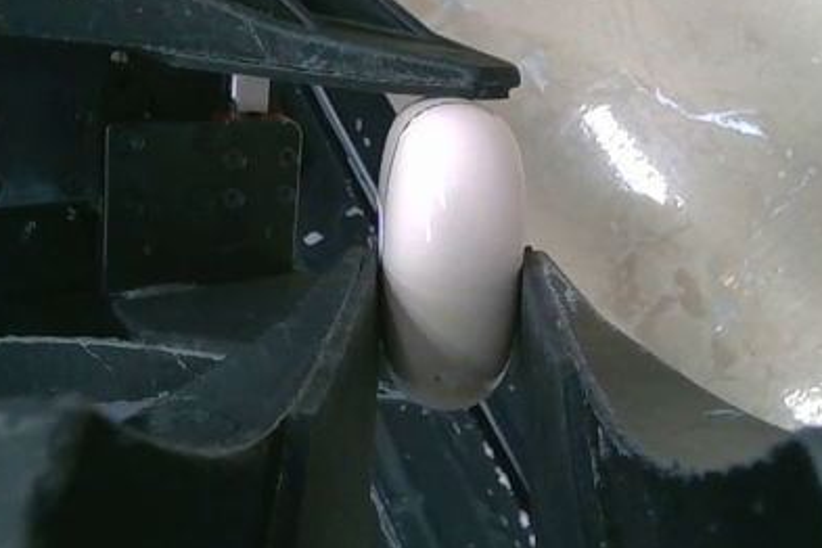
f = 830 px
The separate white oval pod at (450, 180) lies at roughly 12.9 centimetres from the camera.
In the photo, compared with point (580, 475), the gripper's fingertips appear higher.
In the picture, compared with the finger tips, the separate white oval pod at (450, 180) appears higher.
